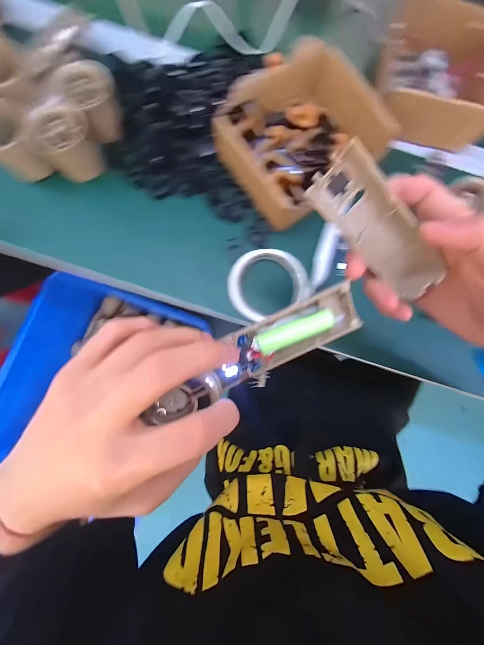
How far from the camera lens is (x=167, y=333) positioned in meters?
0.14

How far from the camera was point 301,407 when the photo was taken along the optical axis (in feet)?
1.45

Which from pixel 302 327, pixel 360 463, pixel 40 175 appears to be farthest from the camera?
pixel 360 463

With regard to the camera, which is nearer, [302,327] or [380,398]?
[302,327]

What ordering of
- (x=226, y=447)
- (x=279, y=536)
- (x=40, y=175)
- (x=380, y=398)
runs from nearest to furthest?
(x=279, y=536), (x=40, y=175), (x=226, y=447), (x=380, y=398)

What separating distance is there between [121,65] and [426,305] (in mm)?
466

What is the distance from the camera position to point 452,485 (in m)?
0.41

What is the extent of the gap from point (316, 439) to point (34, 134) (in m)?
0.55

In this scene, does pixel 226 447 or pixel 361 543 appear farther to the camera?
pixel 226 447

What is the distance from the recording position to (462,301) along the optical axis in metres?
0.17

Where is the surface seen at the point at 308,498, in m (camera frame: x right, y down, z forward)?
(0.073, 0.193, 0.259)

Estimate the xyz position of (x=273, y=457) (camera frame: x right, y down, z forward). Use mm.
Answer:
(49, 208, 365)

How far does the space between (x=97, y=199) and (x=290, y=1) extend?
0.38m

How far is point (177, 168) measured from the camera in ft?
1.00

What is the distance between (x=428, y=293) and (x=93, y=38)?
1.610ft

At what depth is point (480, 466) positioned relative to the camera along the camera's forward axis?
0.37 m

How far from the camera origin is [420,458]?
462 millimetres

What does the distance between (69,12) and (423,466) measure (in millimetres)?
885

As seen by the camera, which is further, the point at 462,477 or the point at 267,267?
the point at 462,477

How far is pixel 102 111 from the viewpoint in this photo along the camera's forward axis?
0.906ft

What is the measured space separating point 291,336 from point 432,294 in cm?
12.1

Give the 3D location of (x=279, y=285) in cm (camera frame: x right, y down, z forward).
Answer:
(5.8, -5.8, 36.8)

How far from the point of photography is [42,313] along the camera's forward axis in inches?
25.19
